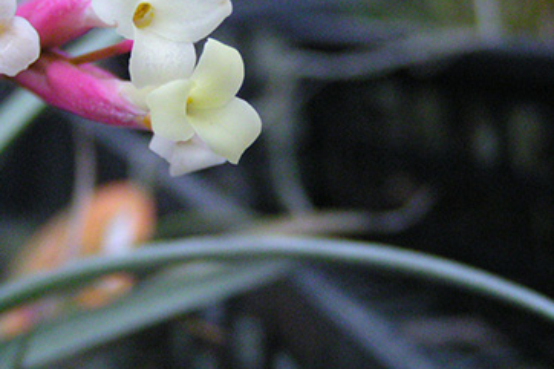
Input: Depth estimate for the white flower near <161, 19>, please.
a. 9 inches b. 6 inches c. 4 inches
Output: c
